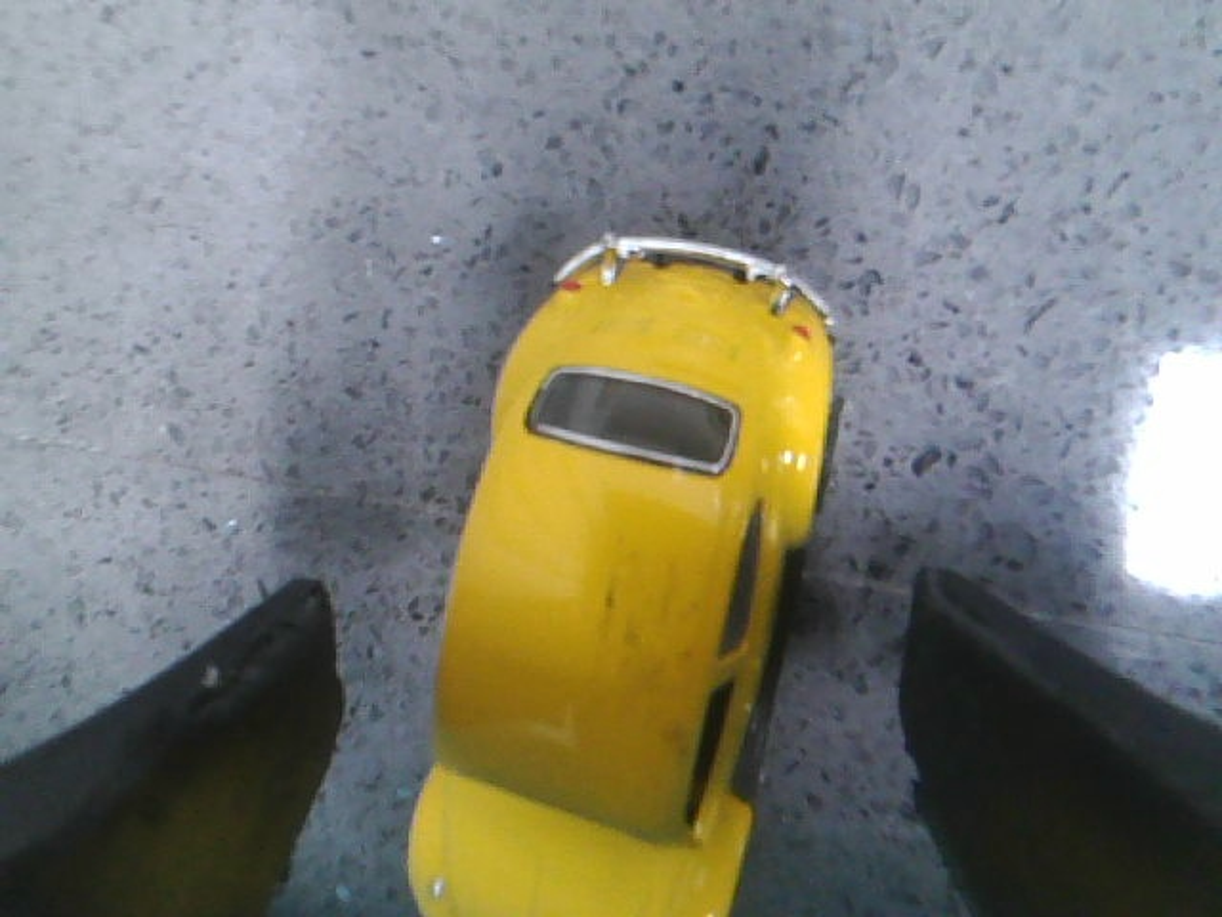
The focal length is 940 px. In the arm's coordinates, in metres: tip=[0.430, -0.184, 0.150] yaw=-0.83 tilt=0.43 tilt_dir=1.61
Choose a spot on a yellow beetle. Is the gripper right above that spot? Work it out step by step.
Yellow beetle: at (642, 507)
Where the gripper would land: (609, 688)
Error right in the picture ~ 0.005 m
Error up in the picture ~ 0.024 m
Picture right, in the arm's axes = (cos(yaw), sin(yaw)) = (cos(-0.83), sin(-0.83)) = (0.675, -0.738)
Picture up, in the arm's axes = (-sin(yaw), cos(yaw)) = (0.738, 0.675)
Move = error right * picture right + error up * picture up = 0.005 * (0.675, -0.738) + 0.024 * (0.738, 0.675) = (0.021, 0.013) m
Goal = tip + move = (0.430, -0.184) + (0.021, 0.013) = (0.451, -0.171) m
Length of the move = sqrt(0.021**2 + 0.013**2) = 0.025 m
Lined up (within 0.02 m)? 0.025 >= 0.02, so no
